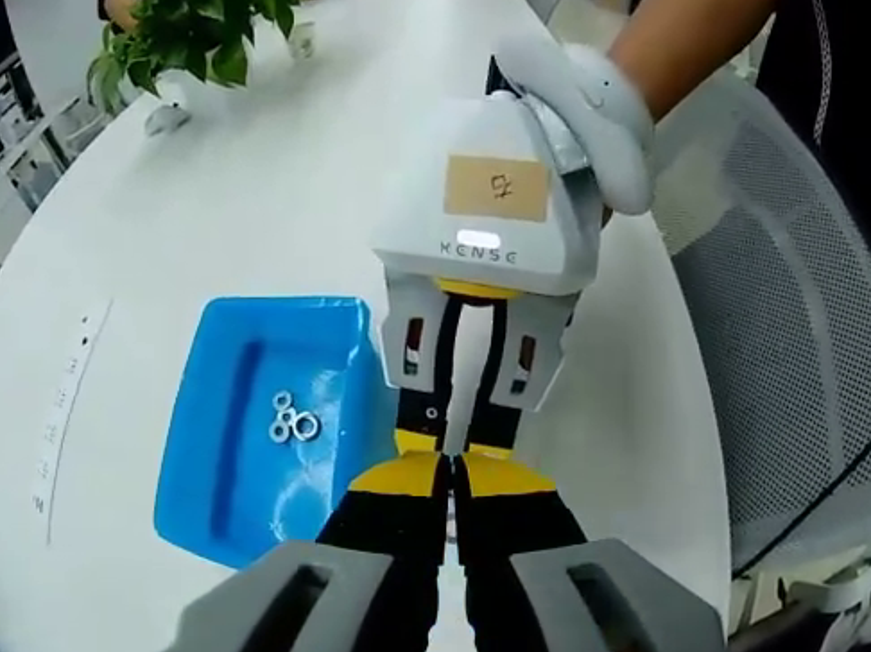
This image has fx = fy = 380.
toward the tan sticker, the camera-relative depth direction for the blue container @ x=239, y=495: closer
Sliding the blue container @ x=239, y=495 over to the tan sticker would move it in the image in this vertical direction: up.
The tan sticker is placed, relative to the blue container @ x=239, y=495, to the right in this shot.
